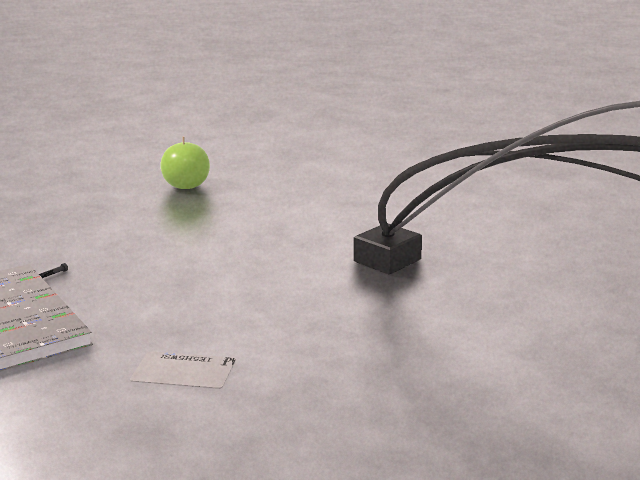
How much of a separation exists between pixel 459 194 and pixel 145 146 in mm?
504

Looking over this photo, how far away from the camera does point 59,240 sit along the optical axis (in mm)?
1202

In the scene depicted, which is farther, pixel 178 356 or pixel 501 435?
pixel 178 356

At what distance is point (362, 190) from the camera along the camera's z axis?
1.35 metres

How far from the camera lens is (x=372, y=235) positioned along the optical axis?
1.12m

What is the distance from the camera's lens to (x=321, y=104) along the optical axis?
175.0 cm

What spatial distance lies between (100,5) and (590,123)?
1530 mm

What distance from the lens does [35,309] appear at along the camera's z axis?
1.00m

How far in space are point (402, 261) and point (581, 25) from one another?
1.46 meters

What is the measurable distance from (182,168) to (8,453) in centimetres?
59.1

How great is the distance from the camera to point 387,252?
109.3 centimetres

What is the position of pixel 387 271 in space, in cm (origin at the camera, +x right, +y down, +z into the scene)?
(7.4, 3.5, 110.2)

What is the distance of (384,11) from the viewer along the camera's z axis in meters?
2.56

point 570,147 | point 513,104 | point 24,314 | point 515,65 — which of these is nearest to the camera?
point 570,147

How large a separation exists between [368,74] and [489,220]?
76.8 centimetres

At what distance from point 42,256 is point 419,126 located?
0.70m

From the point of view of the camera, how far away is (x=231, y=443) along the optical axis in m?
0.81

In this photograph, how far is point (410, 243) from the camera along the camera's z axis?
111.4 centimetres

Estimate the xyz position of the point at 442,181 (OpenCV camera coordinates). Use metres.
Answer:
(0.124, -0.059, 1.018)

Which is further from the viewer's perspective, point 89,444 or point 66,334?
point 66,334

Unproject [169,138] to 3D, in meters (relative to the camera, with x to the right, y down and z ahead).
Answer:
(-0.236, -0.159, 1.576)

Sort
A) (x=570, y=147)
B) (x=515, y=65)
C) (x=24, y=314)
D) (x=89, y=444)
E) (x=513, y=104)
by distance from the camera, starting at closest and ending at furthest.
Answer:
1. (x=89, y=444)
2. (x=570, y=147)
3. (x=24, y=314)
4. (x=513, y=104)
5. (x=515, y=65)
